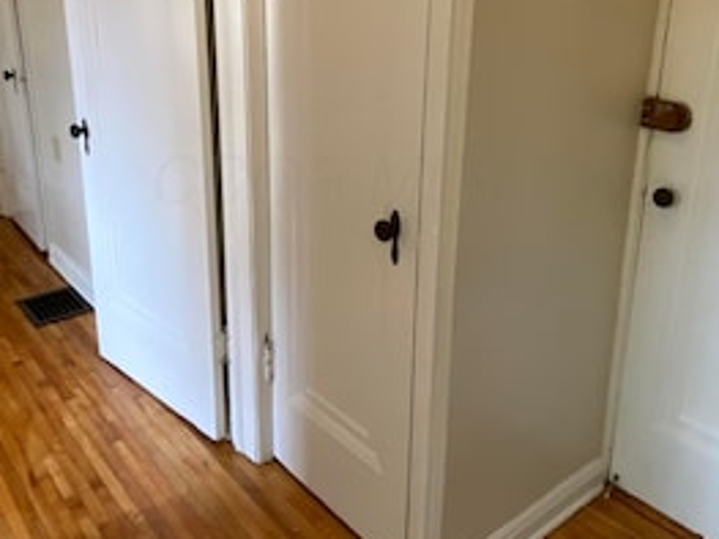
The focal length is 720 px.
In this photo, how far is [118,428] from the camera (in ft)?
7.81

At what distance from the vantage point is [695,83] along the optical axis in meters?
1.65

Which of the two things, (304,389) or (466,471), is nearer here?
(466,471)

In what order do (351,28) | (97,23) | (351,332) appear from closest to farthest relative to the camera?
(351,28), (351,332), (97,23)

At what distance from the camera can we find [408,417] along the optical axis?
169 cm

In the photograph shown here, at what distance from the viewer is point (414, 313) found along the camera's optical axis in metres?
1.57

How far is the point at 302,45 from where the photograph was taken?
1.64 metres

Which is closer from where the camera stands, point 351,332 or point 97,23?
point 351,332

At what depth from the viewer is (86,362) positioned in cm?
273

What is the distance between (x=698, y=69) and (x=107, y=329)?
6.84ft

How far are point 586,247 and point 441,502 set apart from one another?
2.23 feet

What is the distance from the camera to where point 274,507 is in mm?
2088

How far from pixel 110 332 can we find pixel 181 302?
571 mm

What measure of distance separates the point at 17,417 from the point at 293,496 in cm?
99

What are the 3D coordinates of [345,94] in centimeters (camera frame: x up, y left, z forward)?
(40, 3, 158)

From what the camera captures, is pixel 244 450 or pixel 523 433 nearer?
pixel 523 433

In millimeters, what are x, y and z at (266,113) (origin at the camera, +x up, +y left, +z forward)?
(409, 245, 1812)

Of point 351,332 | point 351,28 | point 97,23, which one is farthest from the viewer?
point 97,23

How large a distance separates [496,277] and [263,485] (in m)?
1.02

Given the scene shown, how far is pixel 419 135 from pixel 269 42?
21.4 inches

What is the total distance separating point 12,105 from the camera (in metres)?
3.52

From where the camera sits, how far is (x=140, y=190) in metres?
2.21

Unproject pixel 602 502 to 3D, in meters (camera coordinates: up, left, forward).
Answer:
(-0.63, -0.67, 2.13)
